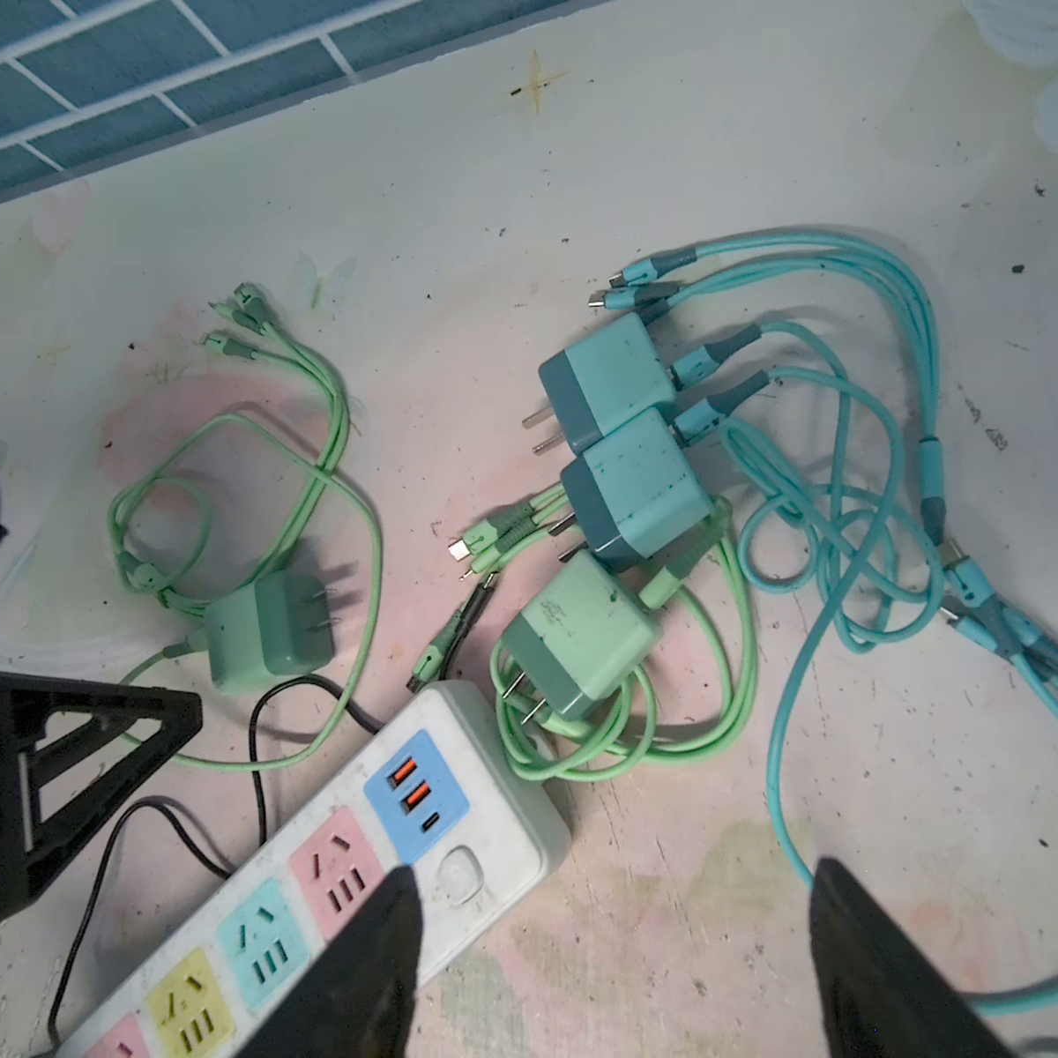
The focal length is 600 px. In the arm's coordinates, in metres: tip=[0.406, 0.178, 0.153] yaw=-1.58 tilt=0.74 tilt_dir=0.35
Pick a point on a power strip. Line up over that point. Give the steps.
Power strip: pixel (425, 802)
Where the gripper would land: (714, 778)
Offset right in the picture ≈ -0.103 m
Offset up in the picture ≈ -0.008 m
Picture right, in the arm's axes = (cos(yaw), sin(yaw)) = (cos(-1.58), sin(-1.58)) = (-0.009, -1.000)
Picture up, in the arm's axes = (-sin(yaw), cos(yaw)) = (1.000, -0.009)
Move = offset right × picture right + offset up × picture up = -0.103 × (-0.009, -1.000) + (-0.008) × (1.000, -0.009) = (-0.007, 0.103) m
Goal = tip + move = (0.406, 0.178) + (-0.007, 0.103) = (0.399, 0.281) m
Length of the move = √((-0.007)² + 0.103²) = 0.103 m
Lined up to begin with (within 0.02 m)? 0.103 ≥ 0.02, so no
